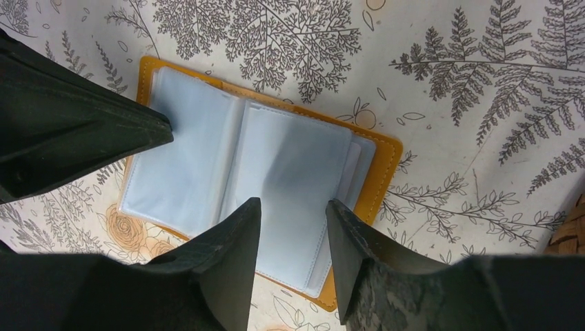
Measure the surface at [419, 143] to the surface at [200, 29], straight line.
Estimated: 5.1 inches.

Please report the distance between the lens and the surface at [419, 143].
Around 5.5 inches.

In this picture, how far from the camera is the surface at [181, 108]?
I'd say 6.8 inches.

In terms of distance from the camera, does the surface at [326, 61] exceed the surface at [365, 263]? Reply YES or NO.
YES

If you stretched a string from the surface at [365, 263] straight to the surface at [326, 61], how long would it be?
Looks like 4.1 inches.

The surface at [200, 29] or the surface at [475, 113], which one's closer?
The surface at [475, 113].

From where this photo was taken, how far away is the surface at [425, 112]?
Maybe 5.3 inches.

